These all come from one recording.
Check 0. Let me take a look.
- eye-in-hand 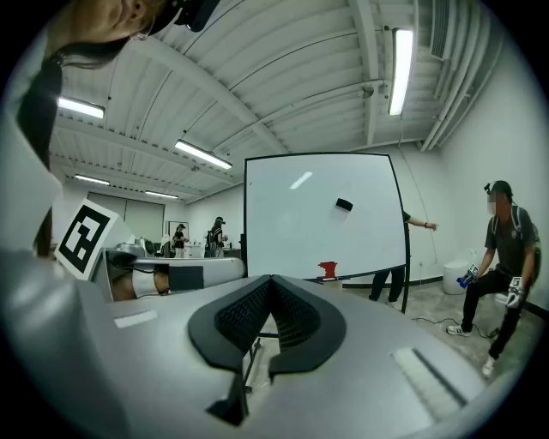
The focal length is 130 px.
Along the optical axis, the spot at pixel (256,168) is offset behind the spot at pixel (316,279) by 0.16 m.
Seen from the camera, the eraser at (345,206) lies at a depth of 0.75 m.
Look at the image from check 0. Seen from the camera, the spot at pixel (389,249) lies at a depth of 0.70 m.
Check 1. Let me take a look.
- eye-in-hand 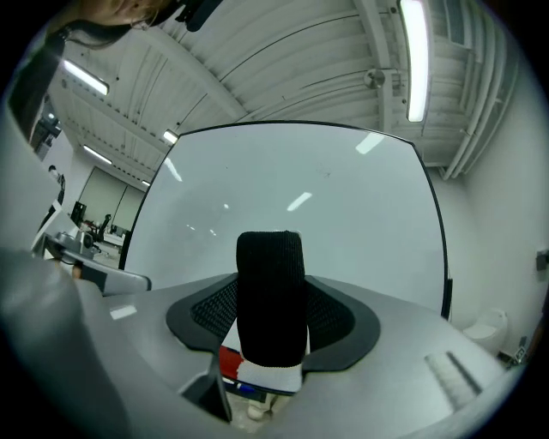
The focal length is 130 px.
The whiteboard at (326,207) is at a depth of 0.31 m.
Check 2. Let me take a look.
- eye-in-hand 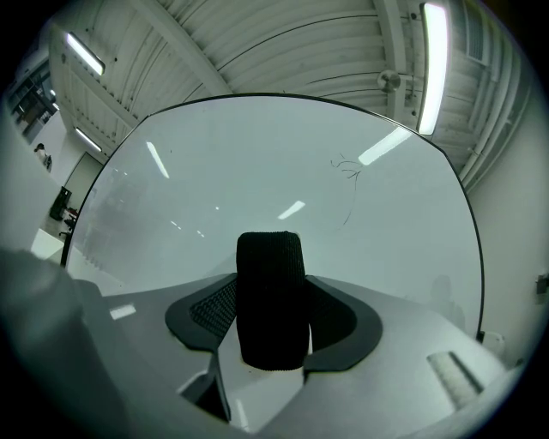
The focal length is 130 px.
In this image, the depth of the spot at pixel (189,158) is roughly 0.17 m.
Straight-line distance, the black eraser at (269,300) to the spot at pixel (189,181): 0.17 m.
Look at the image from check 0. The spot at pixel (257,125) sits 1.75 m from the camera.
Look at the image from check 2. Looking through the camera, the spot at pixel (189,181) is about 0.15 m away.
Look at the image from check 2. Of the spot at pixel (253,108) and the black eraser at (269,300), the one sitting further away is the spot at pixel (253,108).
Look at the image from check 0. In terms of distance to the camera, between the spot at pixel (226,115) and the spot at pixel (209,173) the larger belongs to the spot at pixel (209,173).
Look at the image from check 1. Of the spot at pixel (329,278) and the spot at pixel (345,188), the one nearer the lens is the spot at pixel (329,278).
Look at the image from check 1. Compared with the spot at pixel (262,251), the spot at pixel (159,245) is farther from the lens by 0.24 m.
